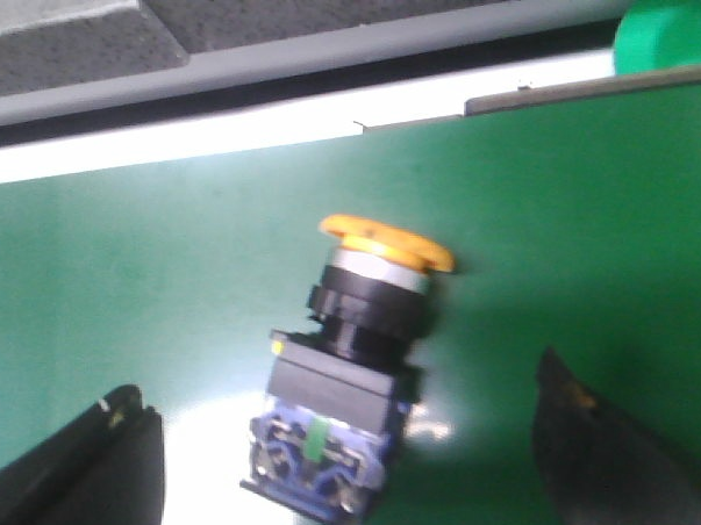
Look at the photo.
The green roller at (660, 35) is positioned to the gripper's right.
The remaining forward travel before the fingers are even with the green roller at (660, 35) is 4.9 in.
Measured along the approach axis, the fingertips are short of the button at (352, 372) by 0.9 in.
